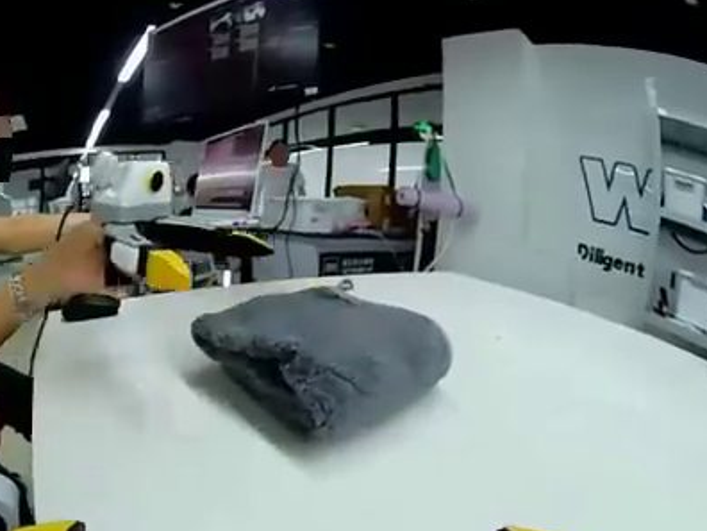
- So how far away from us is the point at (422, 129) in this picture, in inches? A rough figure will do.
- around 147 in
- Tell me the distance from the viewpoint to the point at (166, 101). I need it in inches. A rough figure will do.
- around 36 in
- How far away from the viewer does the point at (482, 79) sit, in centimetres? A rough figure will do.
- around 259 cm
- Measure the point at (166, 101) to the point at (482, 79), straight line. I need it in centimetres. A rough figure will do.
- around 249 cm
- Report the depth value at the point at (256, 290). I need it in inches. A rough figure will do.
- around 28 in
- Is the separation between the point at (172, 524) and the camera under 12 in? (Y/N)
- Y
